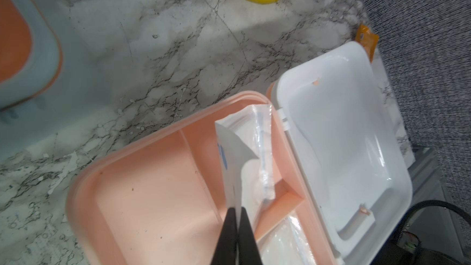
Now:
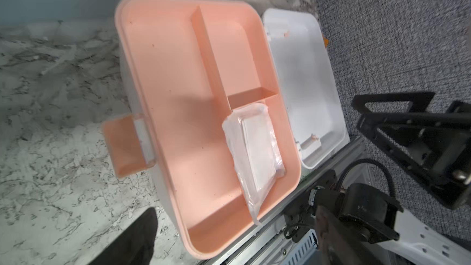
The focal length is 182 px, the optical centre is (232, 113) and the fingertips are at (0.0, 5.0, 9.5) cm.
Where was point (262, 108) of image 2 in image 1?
[288, 219]
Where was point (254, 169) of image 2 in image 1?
out of view
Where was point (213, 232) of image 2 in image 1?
out of view
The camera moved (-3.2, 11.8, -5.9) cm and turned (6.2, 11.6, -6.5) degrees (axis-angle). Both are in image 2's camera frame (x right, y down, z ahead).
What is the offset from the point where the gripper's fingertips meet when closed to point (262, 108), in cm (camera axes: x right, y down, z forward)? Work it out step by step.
In image 1: (288, 219)
Lens distortion: small
Corrected for the turn = (288, 219) rotated by (-6.2, -11.6, 6.5) degrees = (238, 247)
Shift in y = 247 - 108 = 139 px
Pixels from centre = 247 - 113 = 134 px
Depth = (focal length · move down - pixels from centre · move ahead) / shift = (182 · 11.8 - 134 · (-5.9)) / 139 = (2147.6 - (-790.6)) / 139 = 2938.2 / 139 = 21.1 cm
Right of the camera = (x - centre x) · depth / focal length = (262 - 232) · 21.1 / 182 = 3.5 cm
Down from the camera = (y - centre y) · depth / focal length = (108 - 113) · 21.1 / 182 = -0.6 cm
From the fingertips = (right, down, depth) - fingertips = (3.5, -0.6, 21.1) - (0.0, 5.0, 9.5) = (3.5, -5.6, 11.6) cm
Is that point where the fingertips would close? no
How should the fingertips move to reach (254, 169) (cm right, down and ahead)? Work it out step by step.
In image 1: out of view, so can't triangulate
Depth ≈ 18.2 cm
Right of the camera ≈ 2.3 cm
Down from the camera ≈ 5.2 cm
From the fingertips = (right, down, depth) - fingertips = (2.3, 5.2, 18.2) - (0.0, 5.0, 9.5) = (2.3, 0.2, 8.7) cm
Is that point where the fingertips would close? no
